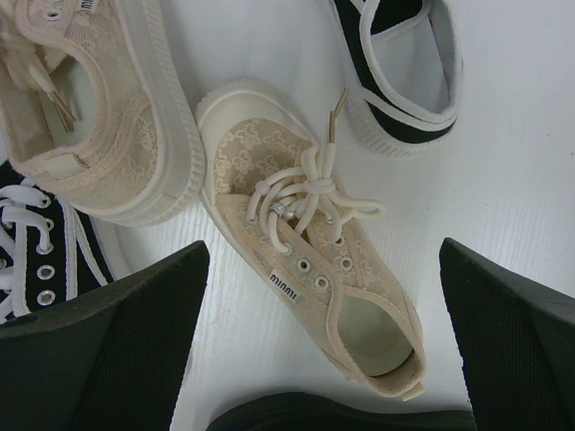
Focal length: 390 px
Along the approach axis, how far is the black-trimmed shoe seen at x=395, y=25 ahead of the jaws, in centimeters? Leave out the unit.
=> 19.0
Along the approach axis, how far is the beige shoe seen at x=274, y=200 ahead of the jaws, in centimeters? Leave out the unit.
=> 8.1
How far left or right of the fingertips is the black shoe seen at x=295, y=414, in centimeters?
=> 2.1 left
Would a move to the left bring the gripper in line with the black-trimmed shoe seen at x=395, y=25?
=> no
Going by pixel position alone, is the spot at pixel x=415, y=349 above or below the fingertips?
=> below
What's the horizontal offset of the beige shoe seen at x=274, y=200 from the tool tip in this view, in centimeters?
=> 3.1 left
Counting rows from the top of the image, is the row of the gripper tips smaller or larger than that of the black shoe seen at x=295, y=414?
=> smaller
